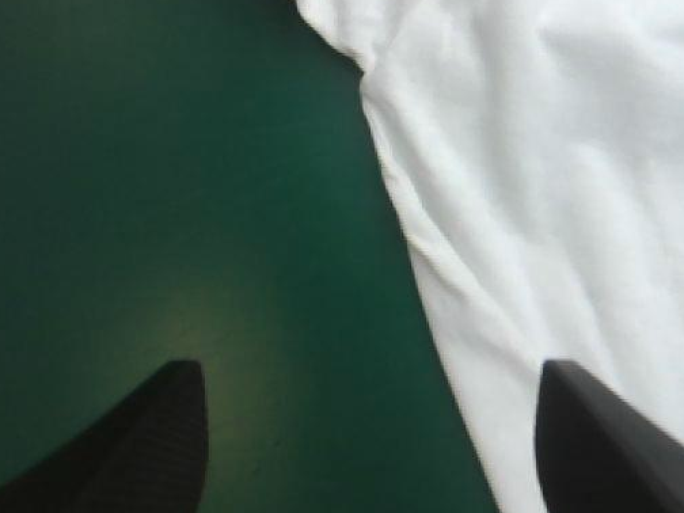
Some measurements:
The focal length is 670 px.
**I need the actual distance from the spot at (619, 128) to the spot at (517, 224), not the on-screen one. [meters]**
0.049 meters

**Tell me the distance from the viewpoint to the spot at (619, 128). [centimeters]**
23.6 centimeters

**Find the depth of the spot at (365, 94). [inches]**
9.9 inches

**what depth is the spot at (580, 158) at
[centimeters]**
23.8 centimeters

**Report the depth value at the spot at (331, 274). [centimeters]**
26.0 centimeters

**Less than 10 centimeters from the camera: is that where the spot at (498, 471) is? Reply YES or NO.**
NO

